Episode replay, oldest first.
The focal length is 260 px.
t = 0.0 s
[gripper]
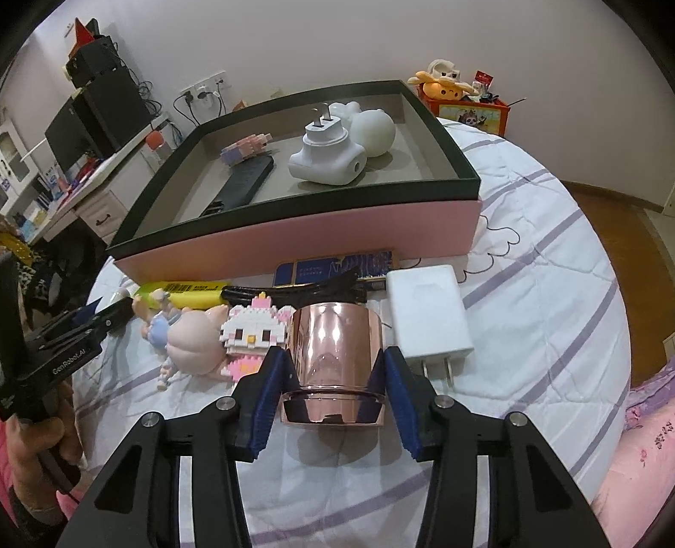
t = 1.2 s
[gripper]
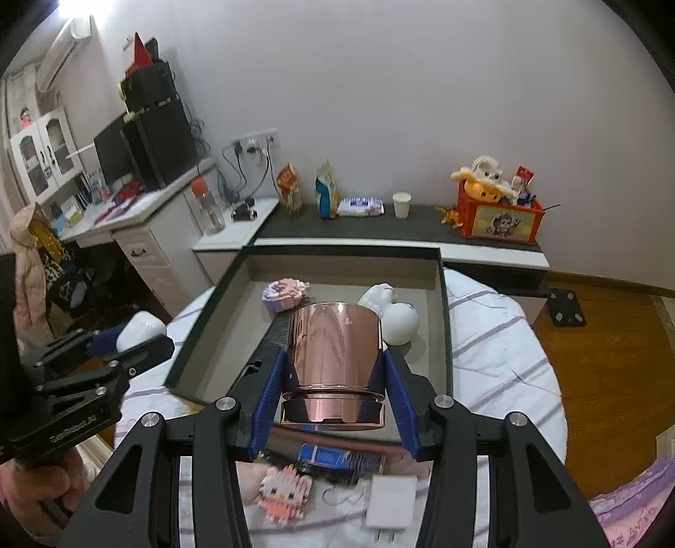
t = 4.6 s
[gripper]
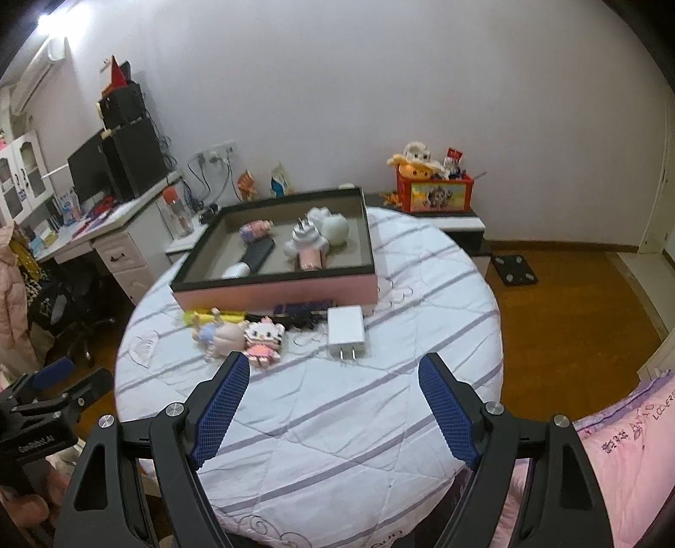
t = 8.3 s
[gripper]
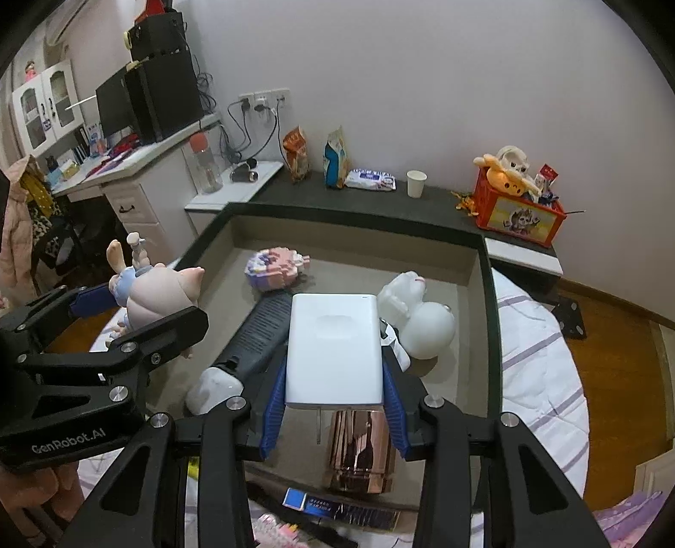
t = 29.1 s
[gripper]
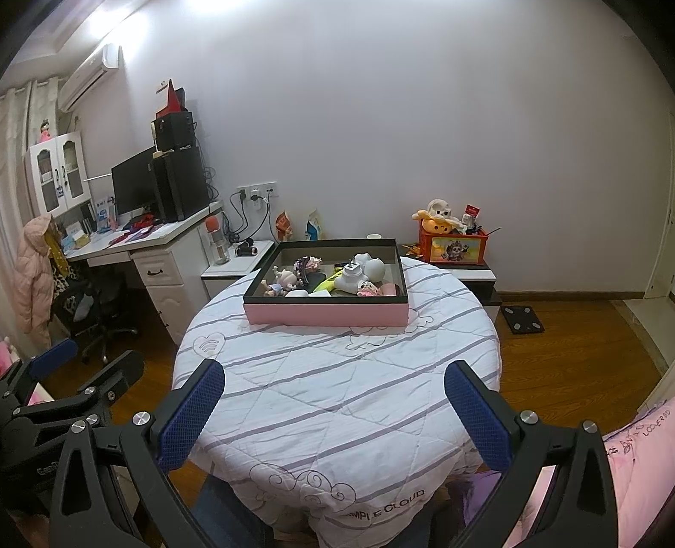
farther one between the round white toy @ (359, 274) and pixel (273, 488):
the round white toy @ (359, 274)
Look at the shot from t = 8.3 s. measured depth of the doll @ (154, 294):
102 millimeters
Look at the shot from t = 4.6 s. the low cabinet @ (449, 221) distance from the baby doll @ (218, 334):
1022 millimeters
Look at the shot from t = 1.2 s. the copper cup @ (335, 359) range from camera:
98 millimeters
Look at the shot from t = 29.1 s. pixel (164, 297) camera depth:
1172 millimeters
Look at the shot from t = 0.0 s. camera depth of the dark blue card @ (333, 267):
161 millimeters
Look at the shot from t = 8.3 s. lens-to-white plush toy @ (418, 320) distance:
181 millimeters
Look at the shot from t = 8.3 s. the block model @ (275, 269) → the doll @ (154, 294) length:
140 millimeters
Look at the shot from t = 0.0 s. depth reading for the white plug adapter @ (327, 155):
197 millimeters
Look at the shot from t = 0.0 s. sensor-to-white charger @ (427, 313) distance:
125 millimeters
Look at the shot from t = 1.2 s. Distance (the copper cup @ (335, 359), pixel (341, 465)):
164 millimeters
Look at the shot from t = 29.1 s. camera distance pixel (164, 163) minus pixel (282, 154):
-281 millimeters
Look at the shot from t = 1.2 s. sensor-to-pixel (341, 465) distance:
188 millimeters
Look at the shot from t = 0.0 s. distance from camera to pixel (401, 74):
836 millimeters
